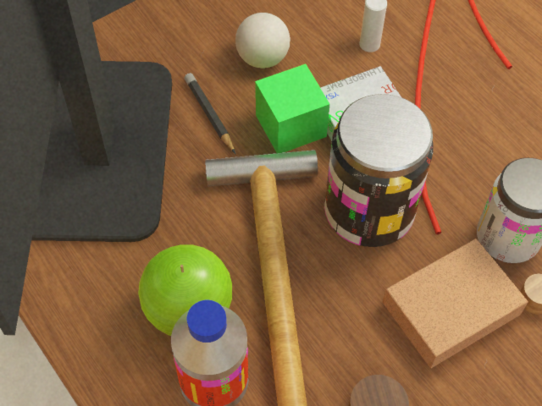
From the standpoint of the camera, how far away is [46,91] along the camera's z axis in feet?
2.483

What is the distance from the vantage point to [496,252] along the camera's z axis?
2.808 feet

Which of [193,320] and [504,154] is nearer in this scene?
[193,320]

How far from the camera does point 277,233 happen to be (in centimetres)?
85.6

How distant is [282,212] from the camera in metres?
0.895

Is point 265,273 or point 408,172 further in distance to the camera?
point 265,273

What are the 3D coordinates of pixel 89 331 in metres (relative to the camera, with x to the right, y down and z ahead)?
(-0.166, 0.117, 0.828)

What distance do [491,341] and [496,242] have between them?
0.092m

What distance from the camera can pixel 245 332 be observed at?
2.384 ft

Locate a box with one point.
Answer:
(454,302)

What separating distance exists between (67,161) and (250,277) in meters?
0.222

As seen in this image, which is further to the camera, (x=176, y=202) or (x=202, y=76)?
(x=202, y=76)

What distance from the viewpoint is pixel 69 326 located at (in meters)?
0.830

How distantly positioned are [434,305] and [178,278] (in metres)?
0.230

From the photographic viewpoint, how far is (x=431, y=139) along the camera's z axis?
2.559 ft

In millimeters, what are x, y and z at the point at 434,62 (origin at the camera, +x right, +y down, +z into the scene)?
(179, -155, 998)

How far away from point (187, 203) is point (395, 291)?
226 mm

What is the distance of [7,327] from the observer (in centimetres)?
66.4
